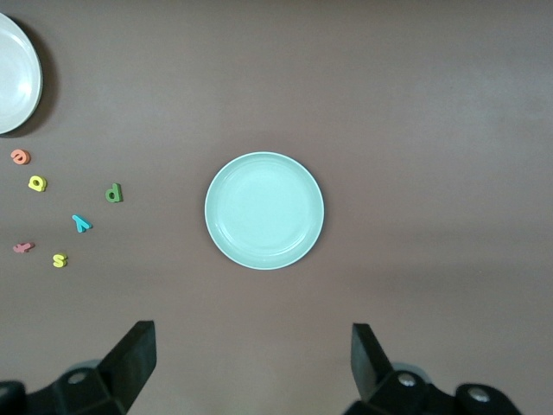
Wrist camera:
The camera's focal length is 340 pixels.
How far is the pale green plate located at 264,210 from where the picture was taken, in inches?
Approx. 22.5 in
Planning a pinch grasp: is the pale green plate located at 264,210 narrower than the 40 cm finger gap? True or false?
True
